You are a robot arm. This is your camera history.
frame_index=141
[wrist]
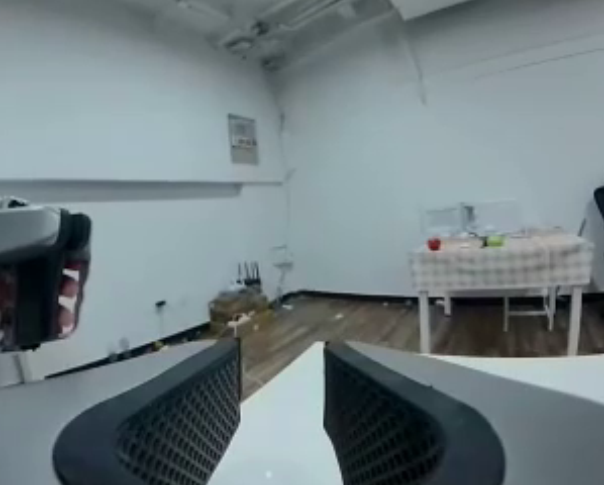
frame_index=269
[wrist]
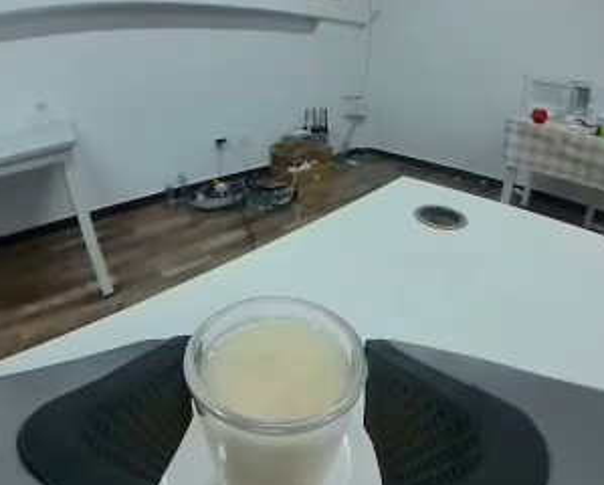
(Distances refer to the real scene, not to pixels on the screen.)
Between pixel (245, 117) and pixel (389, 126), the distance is 1.62 metres.
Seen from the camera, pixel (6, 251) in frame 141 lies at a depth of 0.14 metres.
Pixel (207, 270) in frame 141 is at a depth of 2.88 metres.
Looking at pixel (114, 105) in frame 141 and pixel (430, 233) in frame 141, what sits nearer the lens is pixel (114, 105) in frame 141.
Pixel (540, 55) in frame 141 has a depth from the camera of 2.03 metres.
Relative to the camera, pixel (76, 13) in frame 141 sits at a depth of 1.59 metres.
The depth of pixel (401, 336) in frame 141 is 2.52 metres.
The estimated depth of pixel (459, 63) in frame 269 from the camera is 2.30 metres.
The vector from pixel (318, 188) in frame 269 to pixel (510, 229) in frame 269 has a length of 2.25 metres.
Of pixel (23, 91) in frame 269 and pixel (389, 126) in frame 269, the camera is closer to pixel (23, 91) in frame 269.
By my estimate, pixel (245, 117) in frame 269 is 2.41 metres from the camera.
